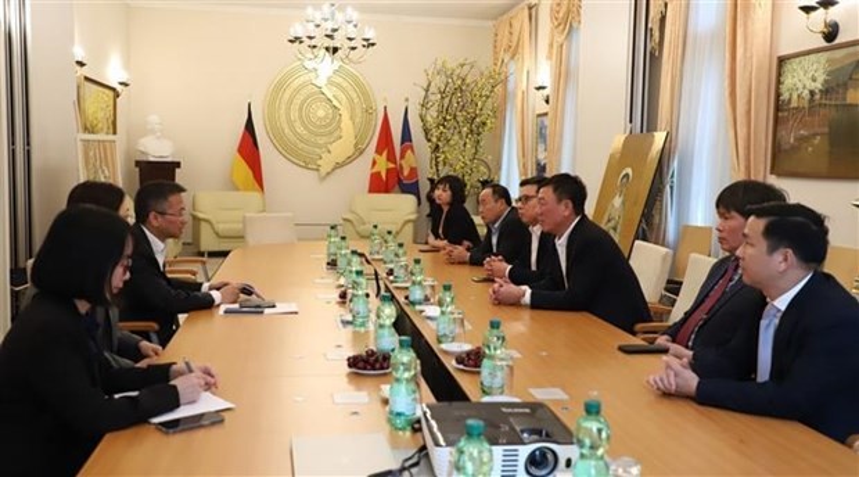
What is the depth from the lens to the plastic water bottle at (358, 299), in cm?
310.7
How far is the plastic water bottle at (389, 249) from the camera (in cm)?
503.3
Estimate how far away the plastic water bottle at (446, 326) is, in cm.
283.0
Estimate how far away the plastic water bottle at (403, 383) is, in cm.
193.7
